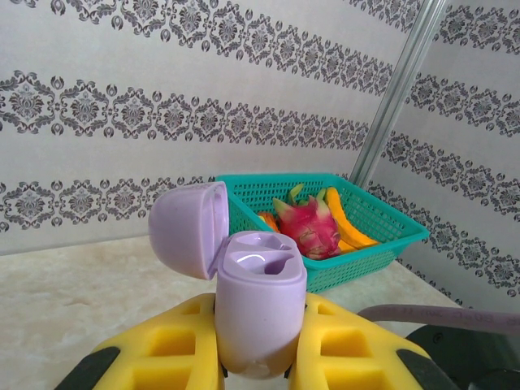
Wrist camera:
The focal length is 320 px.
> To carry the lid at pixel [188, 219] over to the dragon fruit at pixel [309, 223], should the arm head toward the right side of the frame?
yes
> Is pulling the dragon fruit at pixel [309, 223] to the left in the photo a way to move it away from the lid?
no
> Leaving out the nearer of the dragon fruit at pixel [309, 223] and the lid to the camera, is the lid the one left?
no
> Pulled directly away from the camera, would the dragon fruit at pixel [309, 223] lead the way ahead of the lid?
yes
